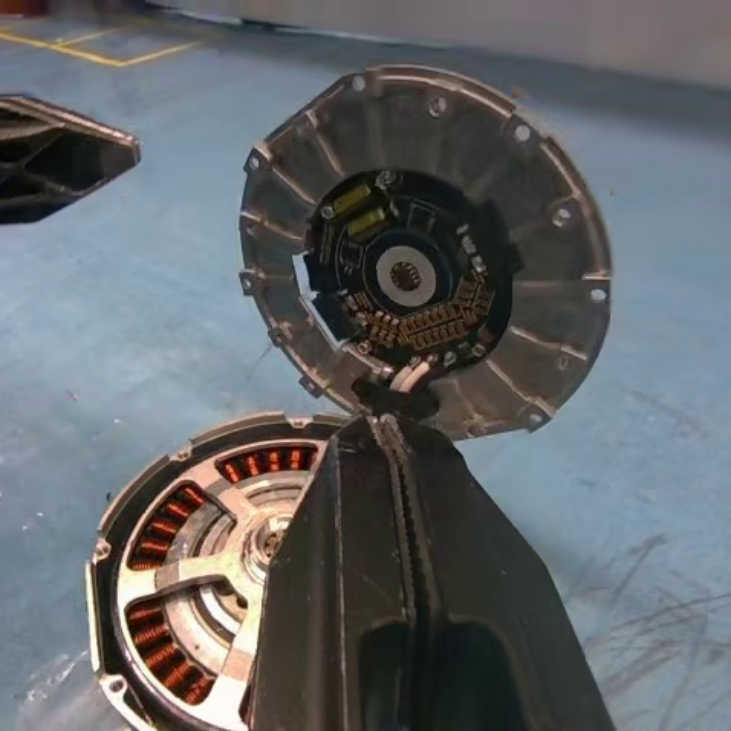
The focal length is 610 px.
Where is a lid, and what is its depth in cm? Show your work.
Pixel: (441, 230)
Edges: (242, 234), (610, 269)
Span in pixels = √((610 - 242)² + (269 - 234)²) = 370 px
True span ≈ 8.4 cm
Distance = focal length × true span / span in pixels = 610 × 8.4 / 370 = 13.8 cm
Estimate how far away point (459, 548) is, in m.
0.067
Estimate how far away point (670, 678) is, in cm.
14.8
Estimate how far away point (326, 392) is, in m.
0.169
